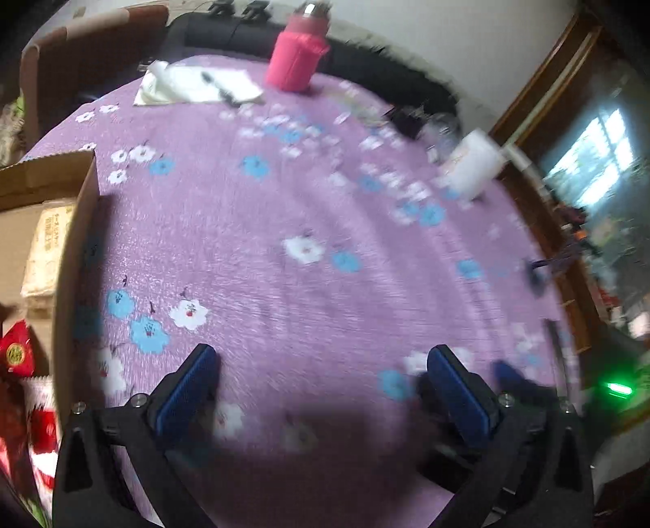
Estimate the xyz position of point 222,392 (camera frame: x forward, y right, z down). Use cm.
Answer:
(10.6, -4.9, 5.9)

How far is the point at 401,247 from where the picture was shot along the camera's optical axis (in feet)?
0.700

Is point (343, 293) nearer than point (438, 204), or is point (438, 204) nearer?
point (343, 293)

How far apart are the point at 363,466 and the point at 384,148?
37.0 cm

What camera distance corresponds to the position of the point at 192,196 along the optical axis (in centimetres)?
15.8

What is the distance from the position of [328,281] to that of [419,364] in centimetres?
8.7

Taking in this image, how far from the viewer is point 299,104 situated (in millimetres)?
316

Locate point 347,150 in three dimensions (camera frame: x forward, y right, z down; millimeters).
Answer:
(279, 30, -150)

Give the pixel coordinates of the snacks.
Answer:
(18,358)

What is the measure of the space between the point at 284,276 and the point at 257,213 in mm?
53

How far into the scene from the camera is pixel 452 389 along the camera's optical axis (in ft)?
0.265

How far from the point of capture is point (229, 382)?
110 millimetres

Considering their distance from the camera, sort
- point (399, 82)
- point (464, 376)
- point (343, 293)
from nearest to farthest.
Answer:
point (464, 376) → point (343, 293) → point (399, 82)

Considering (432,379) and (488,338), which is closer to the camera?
(432,379)

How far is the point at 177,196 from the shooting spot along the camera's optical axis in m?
0.153

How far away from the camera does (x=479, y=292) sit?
0.234 meters

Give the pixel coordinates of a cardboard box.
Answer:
(79, 228)

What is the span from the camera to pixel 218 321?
12.4cm

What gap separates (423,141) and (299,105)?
0.279m
